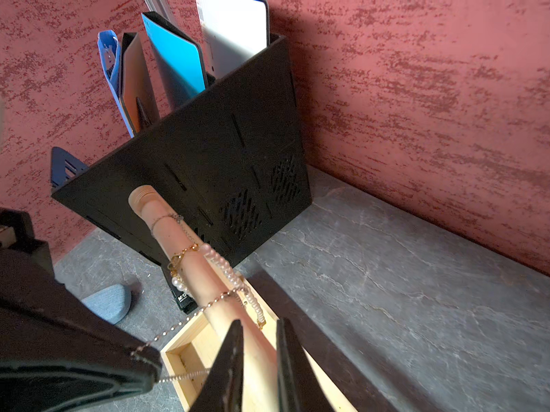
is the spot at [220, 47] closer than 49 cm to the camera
yes
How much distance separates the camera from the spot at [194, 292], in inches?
5.2
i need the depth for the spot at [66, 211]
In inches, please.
21.4
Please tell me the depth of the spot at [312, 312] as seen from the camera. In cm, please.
34.3
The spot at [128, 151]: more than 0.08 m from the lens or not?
yes
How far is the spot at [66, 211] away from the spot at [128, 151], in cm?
53.5
